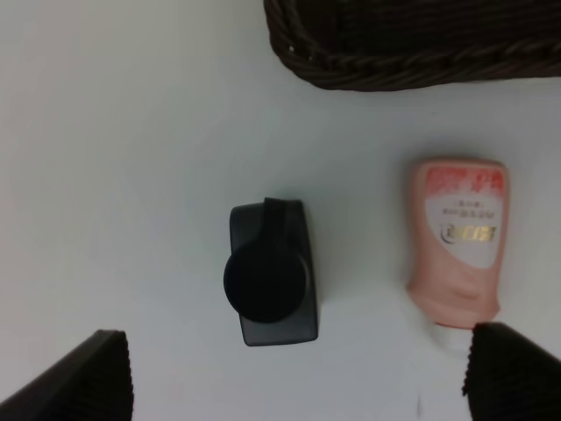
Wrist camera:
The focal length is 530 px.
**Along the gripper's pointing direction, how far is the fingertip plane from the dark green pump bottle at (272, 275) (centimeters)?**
The approach-axis offset between the TCP and the dark green pump bottle at (272, 275) is 7.1 cm.

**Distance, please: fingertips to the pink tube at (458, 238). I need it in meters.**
Distance from the claw tips to the pink tube at (458, 238) is estimated at 0.194 m.

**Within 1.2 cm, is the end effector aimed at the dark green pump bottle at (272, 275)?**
no

